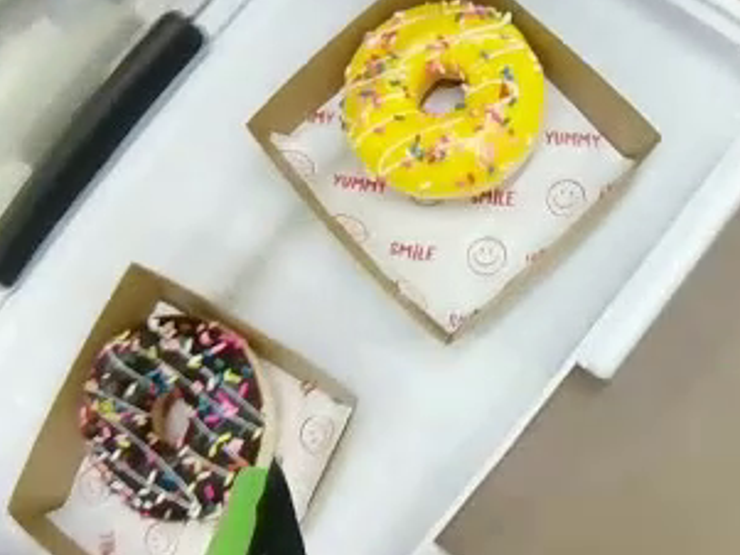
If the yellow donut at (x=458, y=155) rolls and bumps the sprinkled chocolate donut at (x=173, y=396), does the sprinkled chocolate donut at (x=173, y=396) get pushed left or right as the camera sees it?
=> Left
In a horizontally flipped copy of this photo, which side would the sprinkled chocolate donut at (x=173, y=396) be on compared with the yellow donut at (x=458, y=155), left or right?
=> Right
